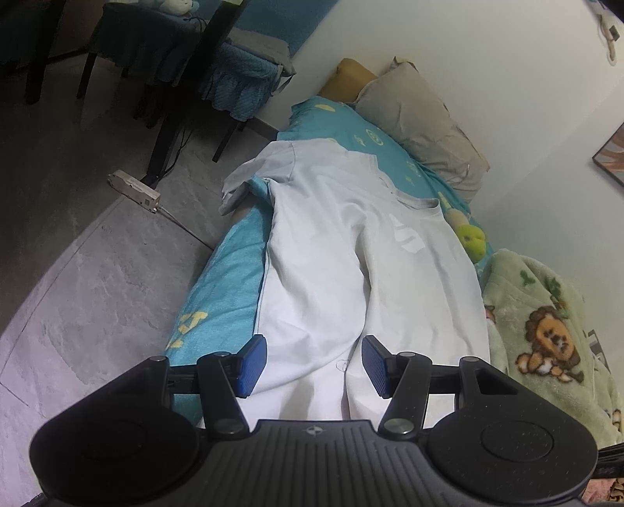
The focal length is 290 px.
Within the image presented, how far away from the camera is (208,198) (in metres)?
0.86

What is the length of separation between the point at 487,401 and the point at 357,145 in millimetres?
739

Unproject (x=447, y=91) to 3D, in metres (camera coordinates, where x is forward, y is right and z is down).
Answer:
(1.039, 0.608, -0.828)

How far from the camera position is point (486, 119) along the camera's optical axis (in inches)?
43.10

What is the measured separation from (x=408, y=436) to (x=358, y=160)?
608 mm

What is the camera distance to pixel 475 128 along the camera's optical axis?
3.725 feet

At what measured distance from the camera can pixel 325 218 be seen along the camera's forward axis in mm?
370

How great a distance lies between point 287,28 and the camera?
2.928ft

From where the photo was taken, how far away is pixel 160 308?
22.68 inches

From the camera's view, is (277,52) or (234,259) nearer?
(234,259)

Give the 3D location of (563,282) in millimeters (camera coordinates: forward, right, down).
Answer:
(543, 638, 29)

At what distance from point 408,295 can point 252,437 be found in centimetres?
36.0

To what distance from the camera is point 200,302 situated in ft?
0.84

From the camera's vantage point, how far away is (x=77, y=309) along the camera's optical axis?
0.44 meters

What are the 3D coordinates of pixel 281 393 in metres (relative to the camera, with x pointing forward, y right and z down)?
(0.199, -0.025, 0.089)

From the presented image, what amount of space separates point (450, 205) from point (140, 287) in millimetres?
1068

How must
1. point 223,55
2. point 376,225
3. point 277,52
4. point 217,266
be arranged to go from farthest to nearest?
1. point 277,52
2. point 223,55
3. point 376,225
4. point 217,266

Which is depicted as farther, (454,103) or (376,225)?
(454,103)

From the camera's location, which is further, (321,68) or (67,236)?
(321,68)

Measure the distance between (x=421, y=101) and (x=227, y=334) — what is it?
45.70 inches

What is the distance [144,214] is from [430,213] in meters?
0.73

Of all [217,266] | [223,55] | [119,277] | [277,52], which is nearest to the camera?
[217,266]

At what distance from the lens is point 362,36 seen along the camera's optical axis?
3.055 feet
